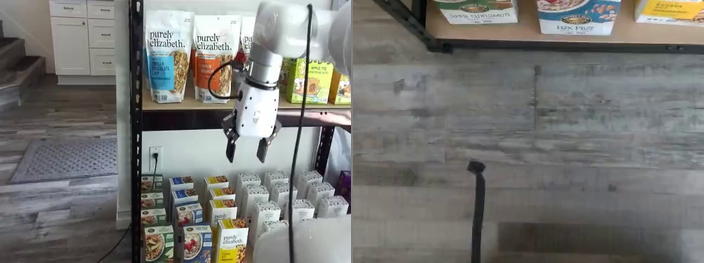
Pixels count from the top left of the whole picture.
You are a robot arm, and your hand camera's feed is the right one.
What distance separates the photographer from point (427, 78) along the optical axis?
0.875m

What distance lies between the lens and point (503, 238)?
839mm

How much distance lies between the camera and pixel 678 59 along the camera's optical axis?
0.828m

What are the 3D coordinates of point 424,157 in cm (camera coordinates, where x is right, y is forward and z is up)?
(-21.0, 86.5, -5.3)

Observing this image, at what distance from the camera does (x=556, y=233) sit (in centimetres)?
82.8

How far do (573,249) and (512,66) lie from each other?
1.255 ft

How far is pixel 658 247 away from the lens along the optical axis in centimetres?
80.7

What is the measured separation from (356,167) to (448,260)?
264mm

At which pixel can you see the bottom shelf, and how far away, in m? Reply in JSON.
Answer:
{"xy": [590, 47], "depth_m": 0.816}

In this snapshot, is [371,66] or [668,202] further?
[371,66]

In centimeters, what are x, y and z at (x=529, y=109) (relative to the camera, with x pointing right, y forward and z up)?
(0.2, 84.9, 4.4)

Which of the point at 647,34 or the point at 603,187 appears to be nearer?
the point at 647,34

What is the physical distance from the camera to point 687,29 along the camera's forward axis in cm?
75.5

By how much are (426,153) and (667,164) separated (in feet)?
1.565

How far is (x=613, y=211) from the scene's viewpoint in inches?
32.26

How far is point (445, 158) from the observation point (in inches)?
33.87

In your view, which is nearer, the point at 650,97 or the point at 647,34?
the point at 647,34

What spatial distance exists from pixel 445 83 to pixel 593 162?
33.9 centimetres
